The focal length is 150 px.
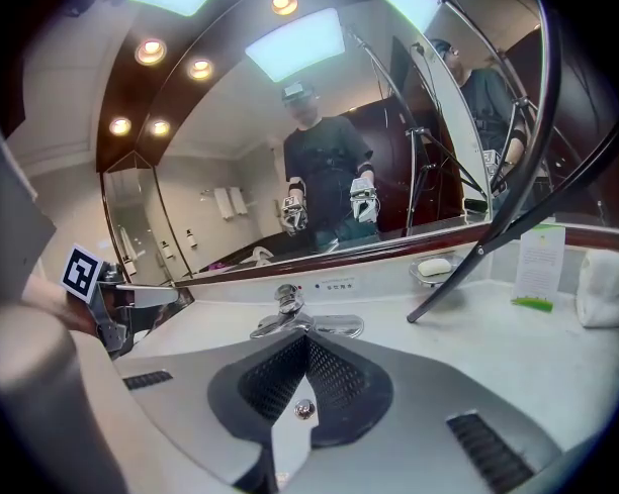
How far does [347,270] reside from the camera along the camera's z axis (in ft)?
1.119

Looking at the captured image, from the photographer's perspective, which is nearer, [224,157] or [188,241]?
[188,241]

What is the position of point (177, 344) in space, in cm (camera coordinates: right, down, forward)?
(-44.2, 32.6, 35.8)

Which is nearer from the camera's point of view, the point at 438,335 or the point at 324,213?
the point at 438,335

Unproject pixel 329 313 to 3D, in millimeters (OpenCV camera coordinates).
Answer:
(48, 161, 349)

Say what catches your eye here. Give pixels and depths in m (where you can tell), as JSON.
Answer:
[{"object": "faucet", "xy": [286, 315], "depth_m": 0.282}, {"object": "card", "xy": [536, 261]}]

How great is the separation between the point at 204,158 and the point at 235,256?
1.264 meters

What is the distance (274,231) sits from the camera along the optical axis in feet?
6.830

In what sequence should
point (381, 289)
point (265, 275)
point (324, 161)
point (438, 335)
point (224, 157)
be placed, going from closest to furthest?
point (438, 335) < point (381, 289) < point (265, 275) < point (324, 161) < point (224, 157)

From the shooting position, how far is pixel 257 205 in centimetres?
202.0

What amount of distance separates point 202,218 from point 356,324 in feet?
5.612

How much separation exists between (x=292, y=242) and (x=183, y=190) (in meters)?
1.431

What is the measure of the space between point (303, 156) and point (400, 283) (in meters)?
0.841

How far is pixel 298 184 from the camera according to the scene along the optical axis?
0.902m

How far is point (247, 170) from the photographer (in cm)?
191.9

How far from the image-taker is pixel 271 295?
0.458m

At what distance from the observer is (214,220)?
1.522 m

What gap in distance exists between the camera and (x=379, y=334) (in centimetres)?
24.1
